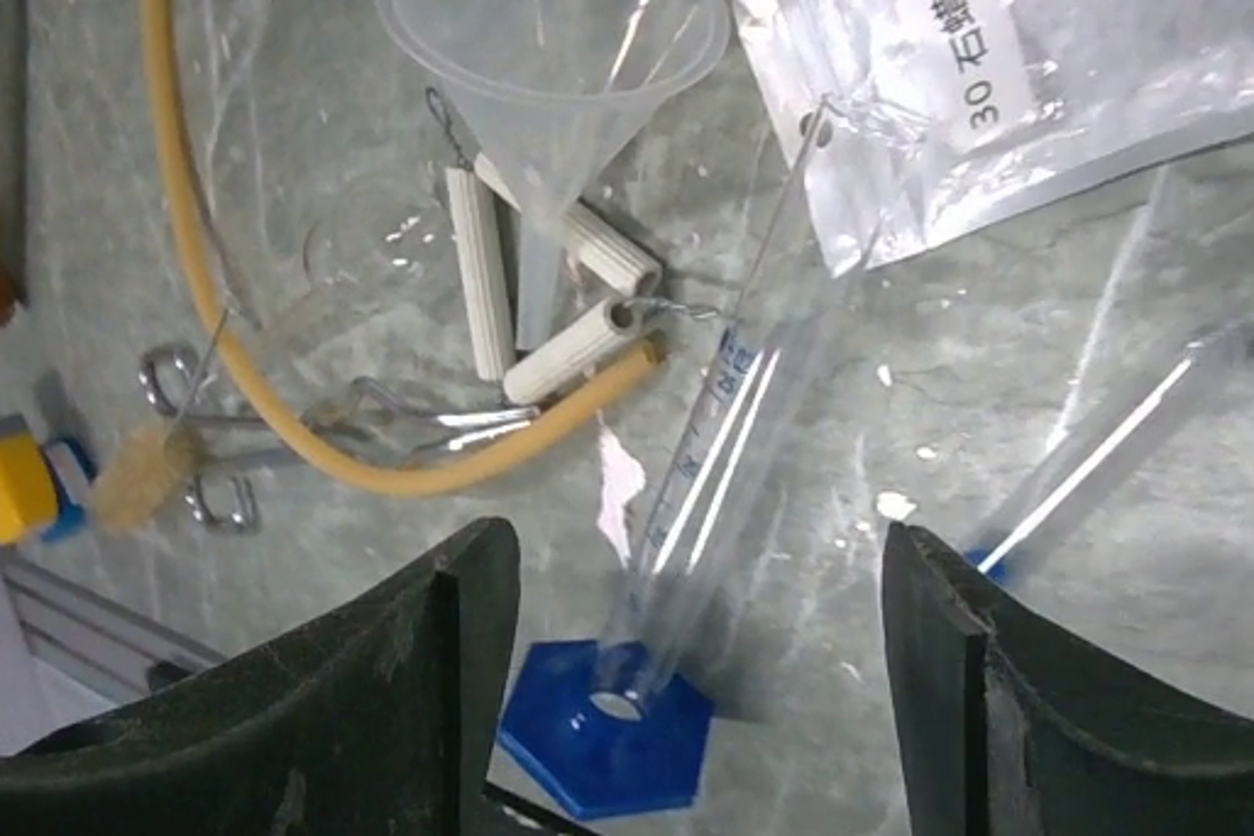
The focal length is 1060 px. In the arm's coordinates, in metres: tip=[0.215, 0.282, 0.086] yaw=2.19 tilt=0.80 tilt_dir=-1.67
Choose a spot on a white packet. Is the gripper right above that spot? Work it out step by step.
White packet: pixel (1069, 3)
Going straight down, the gripper lands at: (959, 396)
Offset right in the picture ~ 0.015 m
Offset up in the picture ~ 0.071 m
Picture right, in the arm's axes = (cos(yaw), sin(yaw)) = (cos(2.19), sin(2.19)) = (-0.580, 0.814)
Picture up, in the arm's axes = (-sin(yaw), cos(yaw)) = (-0.814, -0.580)
Move = offset right * picture right + offset up * picture up = 0.015 * (-0.580, 0.814) + 0.071 * (-0.814, -0.580) = (-0.066, -0.029) m
New position = tip + move = (0.215, 0.282) + (-0.066, -0.029) = (0.149, 0.253) m
Distance to move = sqrt((-0.066)**2 + (-0.029)**2) = 0.072 m
Lined up (within 0.02 m)? 0.072 >= 0.02, so no
